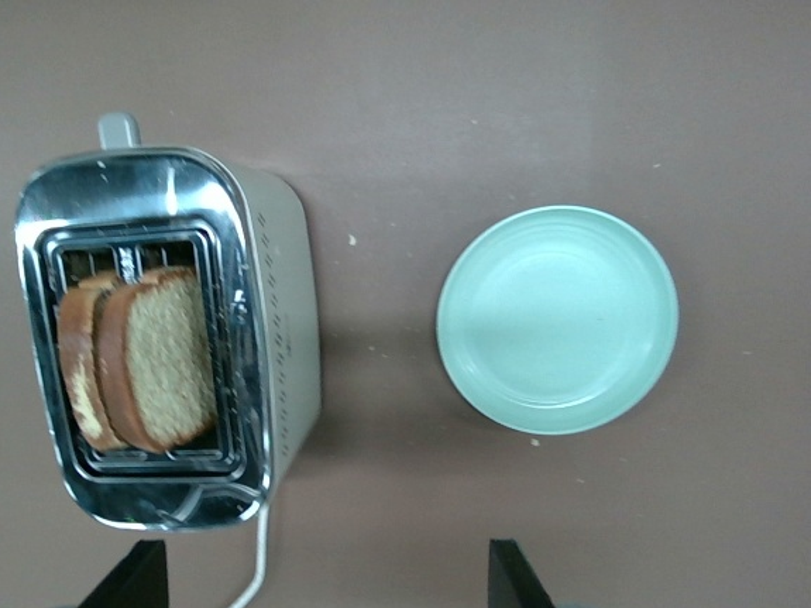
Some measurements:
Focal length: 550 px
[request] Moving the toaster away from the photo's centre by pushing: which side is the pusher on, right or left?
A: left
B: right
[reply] B
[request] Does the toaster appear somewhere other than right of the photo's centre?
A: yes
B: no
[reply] A
